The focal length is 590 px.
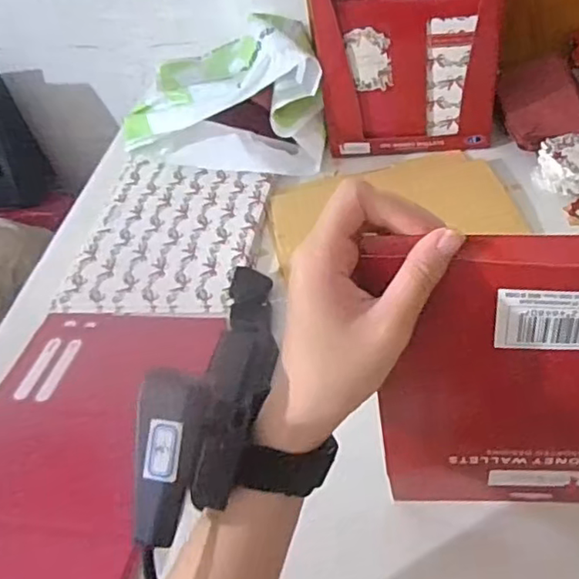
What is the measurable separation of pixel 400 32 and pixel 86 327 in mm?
436

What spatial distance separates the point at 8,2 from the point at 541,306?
95.6cm

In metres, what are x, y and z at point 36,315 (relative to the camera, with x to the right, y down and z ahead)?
(-0.231, 0.024, 0.632)

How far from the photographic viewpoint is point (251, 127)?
0.71 m

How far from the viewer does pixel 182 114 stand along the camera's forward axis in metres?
0.70

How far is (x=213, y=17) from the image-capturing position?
0.90m

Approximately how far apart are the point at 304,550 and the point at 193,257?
337mm

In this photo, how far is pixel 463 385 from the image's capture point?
36.2 cm

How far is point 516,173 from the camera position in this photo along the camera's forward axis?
0.67 metres

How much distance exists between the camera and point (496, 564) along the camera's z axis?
15.90 inches

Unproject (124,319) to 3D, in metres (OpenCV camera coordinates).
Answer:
(-0.147, 0.027, 0.607)

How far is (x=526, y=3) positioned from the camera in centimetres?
78.7

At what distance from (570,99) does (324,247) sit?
0.56 metres

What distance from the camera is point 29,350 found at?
59.9 cm

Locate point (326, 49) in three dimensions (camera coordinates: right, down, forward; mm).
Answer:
(47, -262, 642)

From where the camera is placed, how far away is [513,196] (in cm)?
63.8

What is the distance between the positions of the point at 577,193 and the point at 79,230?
554 mm
